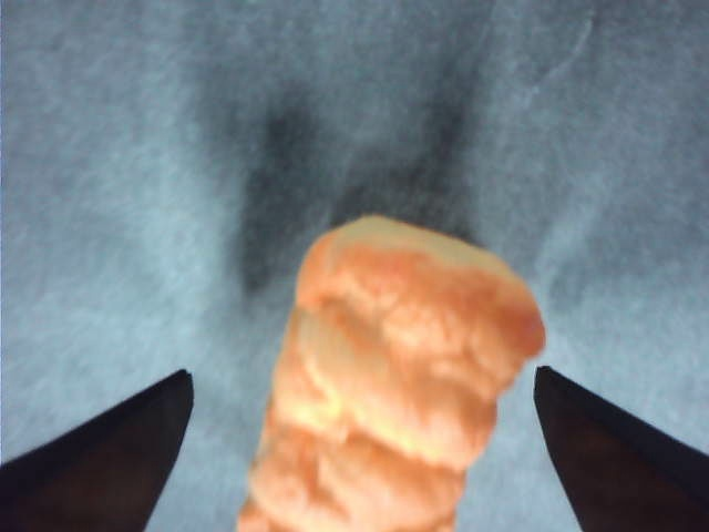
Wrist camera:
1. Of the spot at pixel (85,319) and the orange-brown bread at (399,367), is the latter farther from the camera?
Nope.
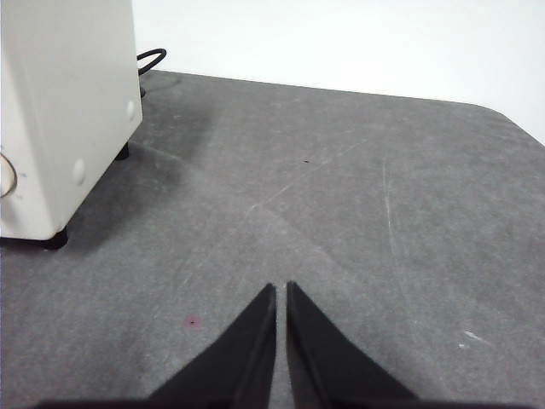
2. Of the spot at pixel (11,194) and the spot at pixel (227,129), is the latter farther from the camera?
Yep.
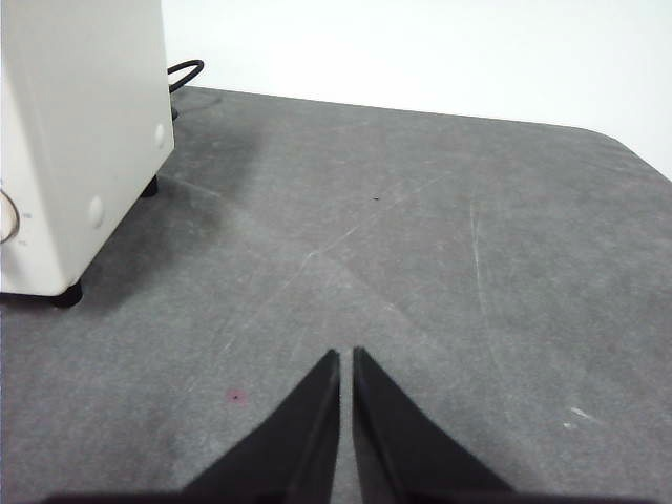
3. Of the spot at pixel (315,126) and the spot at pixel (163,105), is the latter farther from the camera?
Nope.
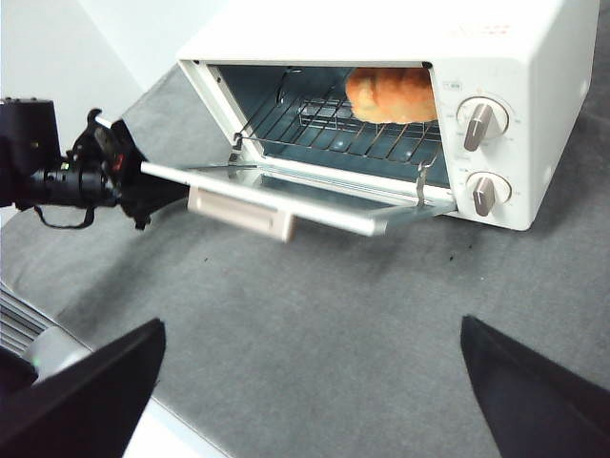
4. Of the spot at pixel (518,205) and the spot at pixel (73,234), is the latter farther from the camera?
Yep.
